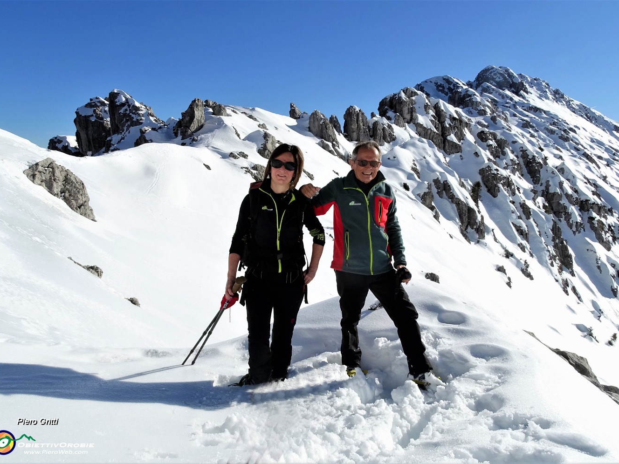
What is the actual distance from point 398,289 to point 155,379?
2.90 meters

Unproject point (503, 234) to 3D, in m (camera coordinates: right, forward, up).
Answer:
(33.90, 58.13, -0.32)

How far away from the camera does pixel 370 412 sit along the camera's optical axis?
125 inches

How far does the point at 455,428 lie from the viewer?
281cm

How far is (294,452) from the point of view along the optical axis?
2565 mm

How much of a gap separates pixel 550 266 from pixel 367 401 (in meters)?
68.0

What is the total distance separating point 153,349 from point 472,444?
158 inches

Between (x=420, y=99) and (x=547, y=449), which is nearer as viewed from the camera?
(x=547, y=449)

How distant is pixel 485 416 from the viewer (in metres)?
2.90

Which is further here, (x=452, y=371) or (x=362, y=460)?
(x=452, y=371)

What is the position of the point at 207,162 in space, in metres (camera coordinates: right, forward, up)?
(-9.02, 29.21, 6.19)

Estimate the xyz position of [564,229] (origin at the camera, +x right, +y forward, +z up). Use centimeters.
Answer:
(5429, 7110, 50)

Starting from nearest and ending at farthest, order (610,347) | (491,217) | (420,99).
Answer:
(610,347) → (491,217) → (420,99)

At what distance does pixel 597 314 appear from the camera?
5384 cm

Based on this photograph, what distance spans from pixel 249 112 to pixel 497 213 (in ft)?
160

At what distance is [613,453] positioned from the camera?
2310 mm

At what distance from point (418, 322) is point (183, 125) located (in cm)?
4926

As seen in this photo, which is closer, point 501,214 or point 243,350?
point 243,350

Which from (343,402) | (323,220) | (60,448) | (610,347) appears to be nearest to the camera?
(60,448)

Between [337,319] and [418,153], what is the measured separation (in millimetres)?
63978

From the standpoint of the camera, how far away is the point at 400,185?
51.6 metres

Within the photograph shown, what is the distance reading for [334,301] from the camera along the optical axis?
555 cm

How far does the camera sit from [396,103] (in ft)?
243
